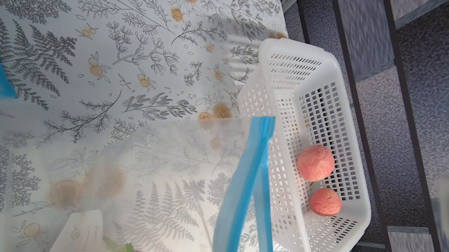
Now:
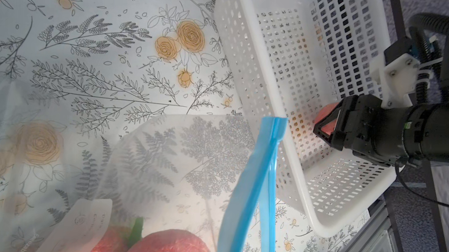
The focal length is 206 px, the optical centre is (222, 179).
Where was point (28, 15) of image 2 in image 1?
[119, 88]
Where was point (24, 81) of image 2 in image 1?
[106, 133]
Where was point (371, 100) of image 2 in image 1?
moved
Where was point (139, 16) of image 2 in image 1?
[190, 96]
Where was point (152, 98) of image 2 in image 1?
[192, 155]
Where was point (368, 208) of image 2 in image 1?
out of view
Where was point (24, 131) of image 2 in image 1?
[99, 170]
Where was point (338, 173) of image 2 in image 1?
[322, 230]
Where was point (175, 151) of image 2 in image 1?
[203, 198]
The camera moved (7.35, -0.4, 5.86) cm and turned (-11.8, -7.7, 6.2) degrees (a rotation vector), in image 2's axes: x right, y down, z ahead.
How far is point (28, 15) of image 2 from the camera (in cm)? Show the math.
Match in image 1: (119, 88)
Lens distortion: small, but non-square pixels can throw off triangulation
Depth by eye ≈ 19.6 cm
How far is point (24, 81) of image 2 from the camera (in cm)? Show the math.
Match in image 1: (106, 133)
Lens distortion: small, but non-square pixels can throw off triangulation
Depth by eye ≈ 19.5 cm
